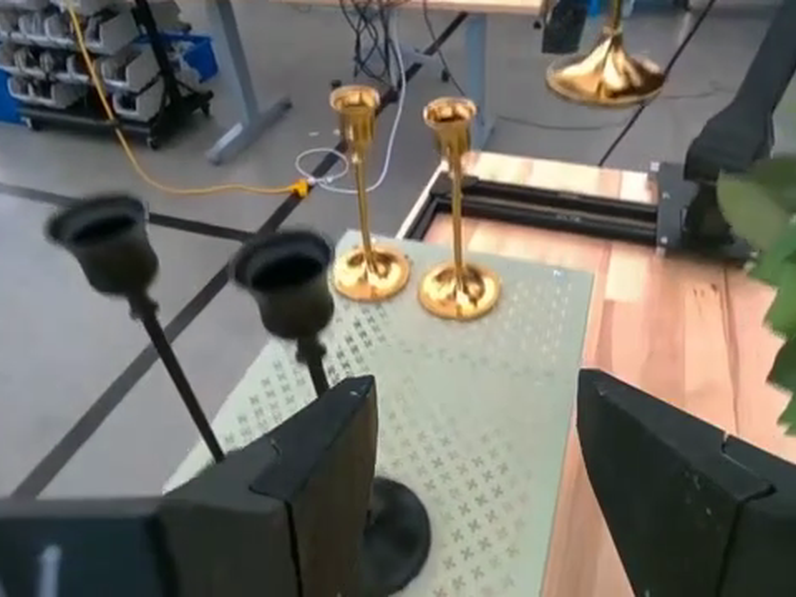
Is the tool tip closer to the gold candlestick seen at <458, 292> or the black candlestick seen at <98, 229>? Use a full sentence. Of the gold candlestick seen at <458, 292> and the black candlestick seen at <98, 229>, the one with less distance to the fingertips is the black candlestick.
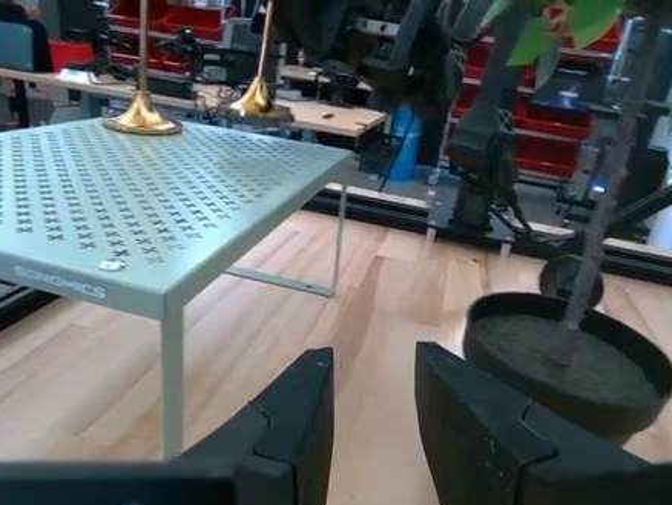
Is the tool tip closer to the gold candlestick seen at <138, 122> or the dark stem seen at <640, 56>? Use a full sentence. Of the gold candlestick seen at <138, 122> and the dark stem seen at <640, 56>, the one with less distance to the fingertips is the dark stem.
